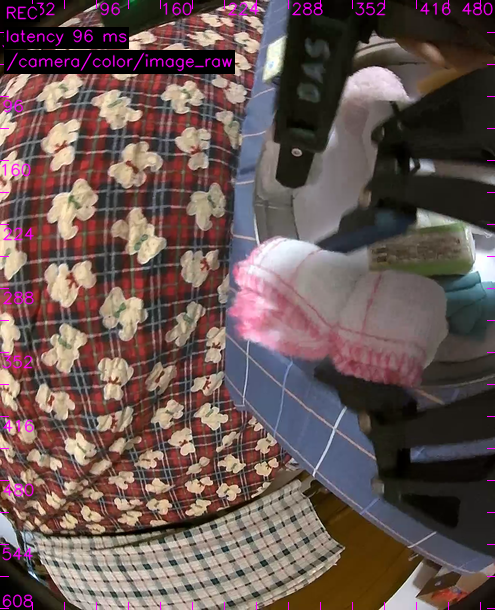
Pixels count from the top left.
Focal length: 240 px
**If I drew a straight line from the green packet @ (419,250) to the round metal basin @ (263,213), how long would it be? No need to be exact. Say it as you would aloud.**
Six inches.

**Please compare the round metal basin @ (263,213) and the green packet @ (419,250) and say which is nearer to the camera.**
The green packet.

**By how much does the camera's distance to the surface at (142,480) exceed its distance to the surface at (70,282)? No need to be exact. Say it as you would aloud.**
Seven inches.

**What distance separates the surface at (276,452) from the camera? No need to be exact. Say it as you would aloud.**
Twenty-four inches.

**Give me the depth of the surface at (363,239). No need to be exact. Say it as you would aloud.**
Three inches.

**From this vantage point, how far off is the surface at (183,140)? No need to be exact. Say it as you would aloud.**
Ten inches.

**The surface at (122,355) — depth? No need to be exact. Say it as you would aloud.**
Twelve inches.

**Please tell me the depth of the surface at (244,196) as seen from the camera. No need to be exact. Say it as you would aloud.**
Thirteen inches.

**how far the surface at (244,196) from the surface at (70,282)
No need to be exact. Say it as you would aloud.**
Eleven inches.

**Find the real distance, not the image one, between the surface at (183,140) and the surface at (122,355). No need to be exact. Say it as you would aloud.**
Thirteen inches.

